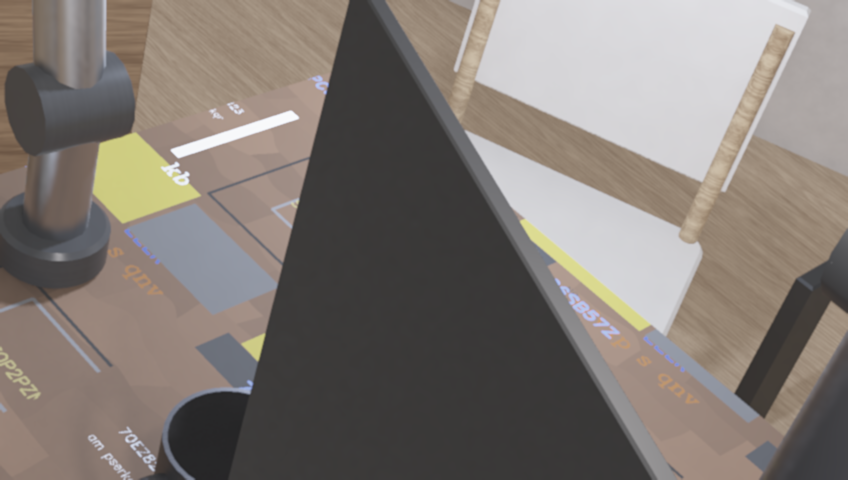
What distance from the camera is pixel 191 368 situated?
3.590 feet

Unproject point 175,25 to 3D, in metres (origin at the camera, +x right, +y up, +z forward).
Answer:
(-0.506, 0.437, 3.101)

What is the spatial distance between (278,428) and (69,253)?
0.43 metres

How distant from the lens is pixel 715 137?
207.5cm

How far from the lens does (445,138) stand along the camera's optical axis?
1.799 ft

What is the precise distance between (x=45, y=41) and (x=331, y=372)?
453mm

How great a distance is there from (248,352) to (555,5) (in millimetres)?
1070

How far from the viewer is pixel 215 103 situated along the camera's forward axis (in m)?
2.93

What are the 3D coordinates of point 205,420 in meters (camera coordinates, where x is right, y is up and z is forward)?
(-0.138, -0.114, 0.964)

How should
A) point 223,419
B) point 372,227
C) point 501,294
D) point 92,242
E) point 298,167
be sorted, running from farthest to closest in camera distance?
1. point 298,167
2. point 92,242
3. point 223,419
4. point 372,227
5. point 501,294

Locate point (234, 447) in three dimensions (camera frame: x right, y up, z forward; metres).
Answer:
(-0.123, -0.134, 0.986)

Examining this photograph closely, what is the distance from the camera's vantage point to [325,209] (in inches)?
25.89

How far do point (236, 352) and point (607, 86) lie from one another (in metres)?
1.10

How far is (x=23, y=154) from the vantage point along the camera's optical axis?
1.99 meters

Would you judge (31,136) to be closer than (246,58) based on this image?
Yes

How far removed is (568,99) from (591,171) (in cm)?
95.0

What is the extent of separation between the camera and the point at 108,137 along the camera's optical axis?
41.89 inches

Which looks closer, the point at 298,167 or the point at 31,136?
the point at 31,136

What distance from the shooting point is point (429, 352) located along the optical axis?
1.874 feet

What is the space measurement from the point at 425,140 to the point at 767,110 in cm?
283.7

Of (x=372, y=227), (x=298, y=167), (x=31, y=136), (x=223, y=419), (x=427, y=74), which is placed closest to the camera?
(x=427, y=74)

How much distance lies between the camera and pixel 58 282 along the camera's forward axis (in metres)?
1.11

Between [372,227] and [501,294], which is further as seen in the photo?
[372,227]
